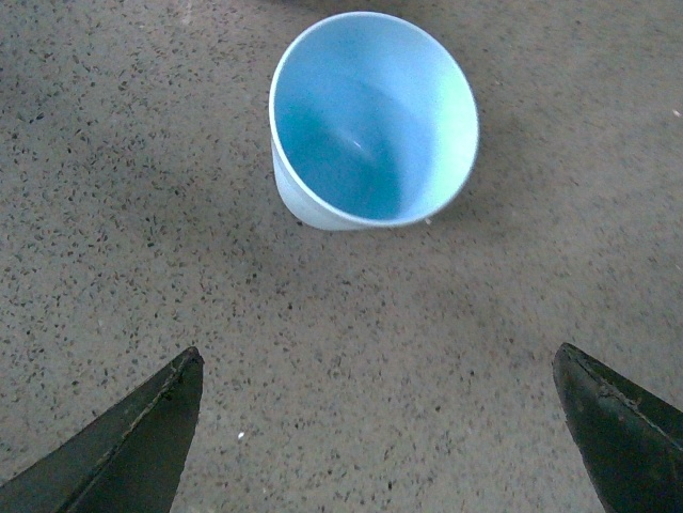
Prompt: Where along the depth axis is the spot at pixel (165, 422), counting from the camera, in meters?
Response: 0.081 m.

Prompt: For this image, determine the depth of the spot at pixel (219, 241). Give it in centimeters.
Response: 21.1 cm.

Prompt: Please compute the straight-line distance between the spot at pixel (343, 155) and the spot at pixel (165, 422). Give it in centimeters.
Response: 17.7 cm.

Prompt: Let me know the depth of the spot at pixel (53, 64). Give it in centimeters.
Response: 19.9 cm.

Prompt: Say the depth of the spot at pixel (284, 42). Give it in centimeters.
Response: 23.1 cm.

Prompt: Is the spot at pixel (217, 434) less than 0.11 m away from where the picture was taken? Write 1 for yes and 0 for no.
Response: 0

